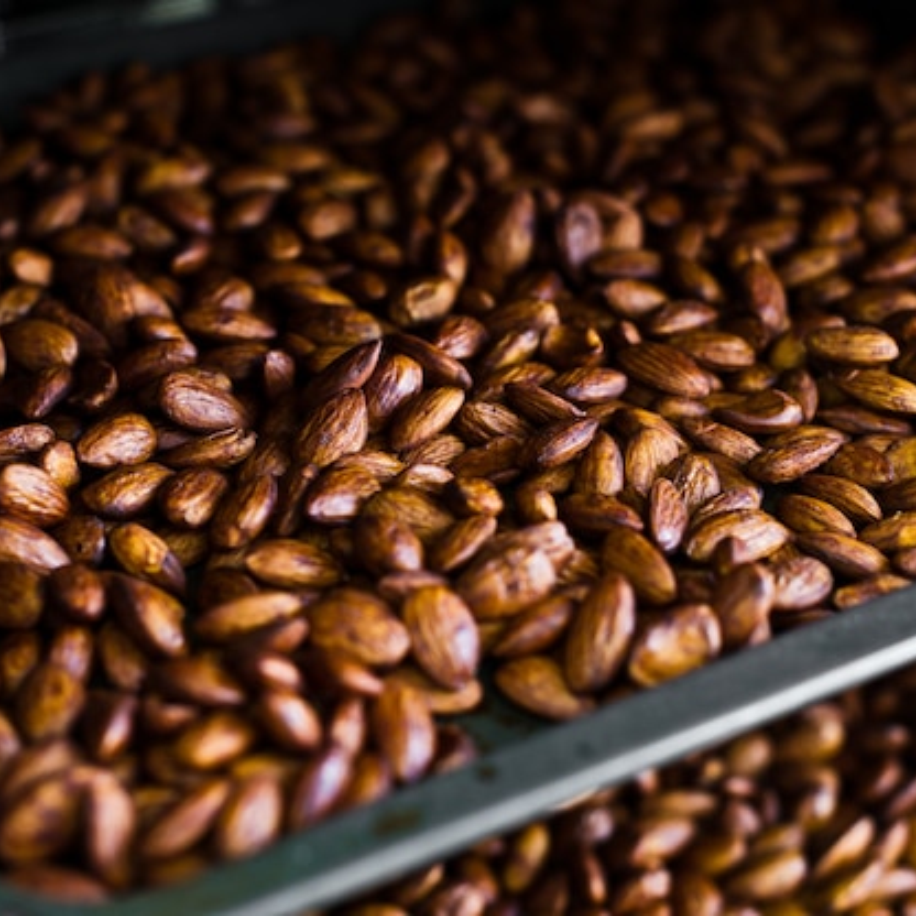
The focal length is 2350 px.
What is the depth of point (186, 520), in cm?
48.3
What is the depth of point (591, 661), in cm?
44.4
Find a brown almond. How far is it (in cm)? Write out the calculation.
Pixel: (600, 635)
Opposite edges: (580, 690), (619, 575)
Size in pixels = √((619 - 580)² + (690 - 575)²) = 121 px
True size ≈ 2.3 cm
Depth = focal length × true size / size in pixels = 2350 × 2.3 / 121 = 44.7 cm
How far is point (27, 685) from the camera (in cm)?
43.9
